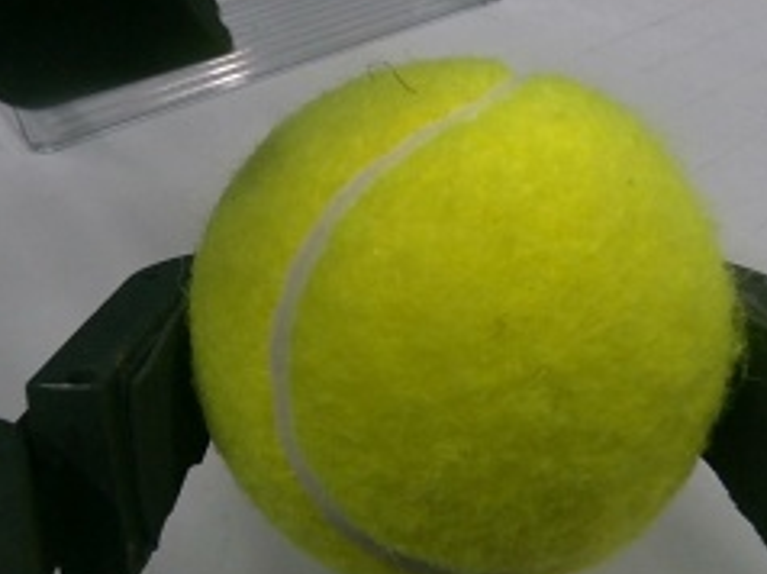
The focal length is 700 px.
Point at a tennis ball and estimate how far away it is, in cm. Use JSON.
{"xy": [465, 307], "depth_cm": 5.2}
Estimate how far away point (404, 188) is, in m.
0.053
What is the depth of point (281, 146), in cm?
6.2
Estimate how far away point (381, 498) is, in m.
0.057
